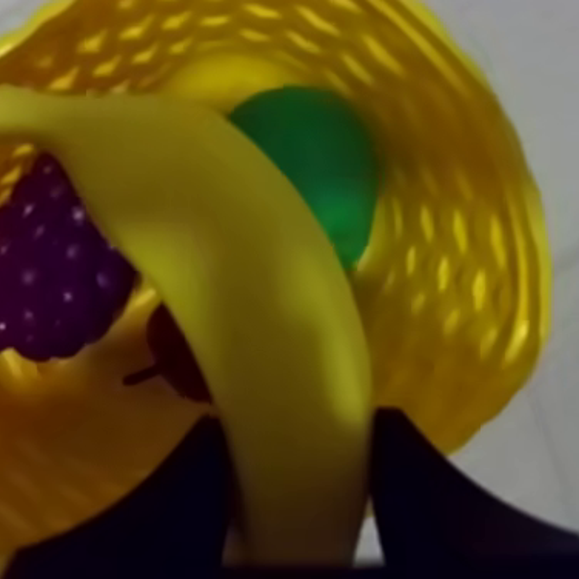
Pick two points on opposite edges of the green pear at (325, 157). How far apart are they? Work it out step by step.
Physical size ≈ 5.6 cm
Edges: (273, 89), (373, 218)
Size in the image = √((373 - 273)² + (218 - 89)²) = 163 px
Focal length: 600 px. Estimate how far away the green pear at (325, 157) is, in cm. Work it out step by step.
Depth = focal length × physical size / size in the image = 600 × 5.6 / 163 = 20.6 cm
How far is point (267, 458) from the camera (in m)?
0.106
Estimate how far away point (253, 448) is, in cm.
10.6
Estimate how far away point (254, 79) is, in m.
0.203
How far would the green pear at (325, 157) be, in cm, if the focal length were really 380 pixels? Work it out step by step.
Depth = focal length × physical size / size in the image = 380 × 5.6 / 163 = 13.1 cm
